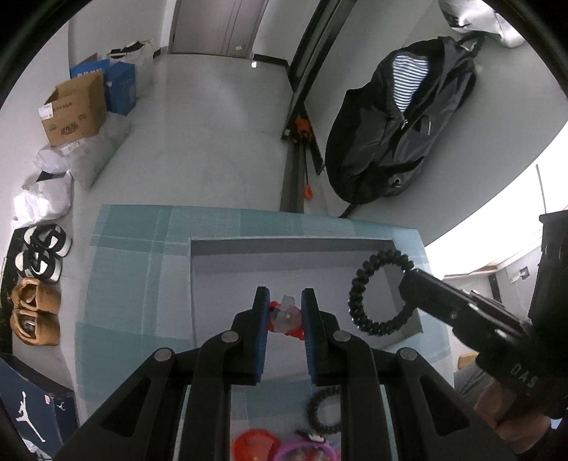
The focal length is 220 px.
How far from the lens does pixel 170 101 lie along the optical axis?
0.926 metres

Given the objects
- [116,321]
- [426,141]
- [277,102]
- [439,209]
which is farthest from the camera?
[277,102]

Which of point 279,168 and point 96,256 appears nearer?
point 96,256

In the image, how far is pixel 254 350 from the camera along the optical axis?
73 millimetres

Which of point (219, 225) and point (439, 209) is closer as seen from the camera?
point (219, 225)

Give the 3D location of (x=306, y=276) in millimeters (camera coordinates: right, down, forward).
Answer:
(23, 34, 212)

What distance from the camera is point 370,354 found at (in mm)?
64

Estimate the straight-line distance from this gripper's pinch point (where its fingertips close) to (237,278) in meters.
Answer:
0.072

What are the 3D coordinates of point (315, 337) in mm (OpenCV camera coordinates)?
(12, 37, 78)

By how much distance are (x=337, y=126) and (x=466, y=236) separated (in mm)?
411

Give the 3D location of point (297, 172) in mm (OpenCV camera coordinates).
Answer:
(57, -289, 874)

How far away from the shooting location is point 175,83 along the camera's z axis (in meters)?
1.033

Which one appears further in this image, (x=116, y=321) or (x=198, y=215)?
(x=198, y=215)

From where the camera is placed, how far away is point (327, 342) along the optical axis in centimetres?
7.6

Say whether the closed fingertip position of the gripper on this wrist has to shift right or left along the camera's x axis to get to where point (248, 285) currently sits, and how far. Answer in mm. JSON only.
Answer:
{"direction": "left", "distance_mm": 31}

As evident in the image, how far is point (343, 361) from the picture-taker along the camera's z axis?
0.067 metres

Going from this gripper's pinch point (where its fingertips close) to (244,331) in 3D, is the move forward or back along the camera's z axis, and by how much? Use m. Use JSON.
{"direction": "back", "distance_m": 0.048}

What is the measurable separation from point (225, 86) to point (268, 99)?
1.037 feet

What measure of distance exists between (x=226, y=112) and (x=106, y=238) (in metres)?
1.099

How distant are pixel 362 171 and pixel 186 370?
1.559 feet

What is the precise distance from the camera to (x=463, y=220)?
31.3cm

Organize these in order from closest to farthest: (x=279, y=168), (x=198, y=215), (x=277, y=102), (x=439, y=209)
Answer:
(x=198, y=215)
(x=439, y=209)
(x=279, y=168)
(x=277, y=102)

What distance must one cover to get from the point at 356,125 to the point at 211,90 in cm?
116.9

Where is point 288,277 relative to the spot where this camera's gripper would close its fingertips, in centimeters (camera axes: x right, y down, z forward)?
(0.5, -0.1, 7.5)

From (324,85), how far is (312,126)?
23.6 cm

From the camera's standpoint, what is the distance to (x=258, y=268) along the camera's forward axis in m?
0.193

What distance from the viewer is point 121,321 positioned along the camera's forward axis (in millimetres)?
138
